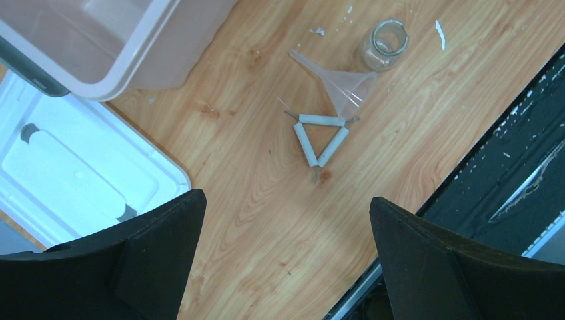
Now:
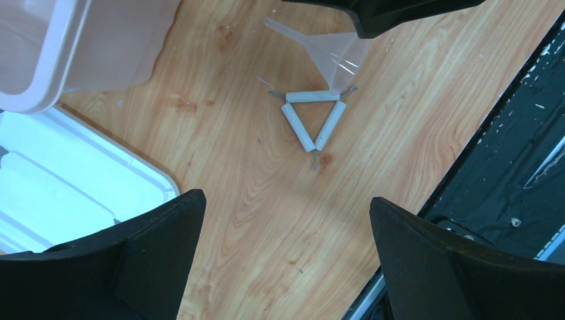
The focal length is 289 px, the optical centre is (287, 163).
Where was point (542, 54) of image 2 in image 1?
[511, 113]
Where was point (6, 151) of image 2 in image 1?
[37, 129]
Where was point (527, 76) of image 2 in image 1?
[498, 129]
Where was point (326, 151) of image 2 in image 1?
[326, 168]
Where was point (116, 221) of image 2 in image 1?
[126, 207]
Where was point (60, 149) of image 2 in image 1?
[88, 134]
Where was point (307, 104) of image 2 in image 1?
[316, 126]
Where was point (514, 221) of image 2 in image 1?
hidden
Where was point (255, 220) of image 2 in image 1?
[255, 221]
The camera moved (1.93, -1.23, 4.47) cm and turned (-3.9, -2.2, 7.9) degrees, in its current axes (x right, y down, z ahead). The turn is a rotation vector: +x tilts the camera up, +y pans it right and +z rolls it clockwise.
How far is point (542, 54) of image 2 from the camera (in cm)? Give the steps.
Same point in image 1: (511, 113)
Lens distortion: small
Without the rotation = (511, 113) rotated by (3.9, 2.2, -7.9) degrees = (523, 58)
Parallax in x = 523 − 542 = -19 px
Pixels from centre = 523 − 287 = 236 px
Depth = (focal length × move right − pixels from centre × move ahead) ÷ parallax = (289 × 1.93 − 236 × 4.47) ÷ (-19) = (557.77 − 1054.92) ÷ (-19) = -497.15 ÷ (-19) = 26.2 cm
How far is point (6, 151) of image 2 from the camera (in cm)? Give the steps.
Same point in image 1: (37, 129)
Lens distortion: small
Without the rotation = (37, 129) rotated by (3.9, 2.2, -7.9) degrees = (51, 144)
Parallax in x = 51 − 6 = 45 px
Pixels from centre = 51 − 287 = -236 px
Depth = (focal length × move right − pixels from centre × move ahead) ÷ parallax = (289 × 1.93 − (-236) × 4.47) ÷ 45 = (557.77 − (-1054.92)) ÷ 45 = 1612.69 ÷ 45 = 35.8 cm
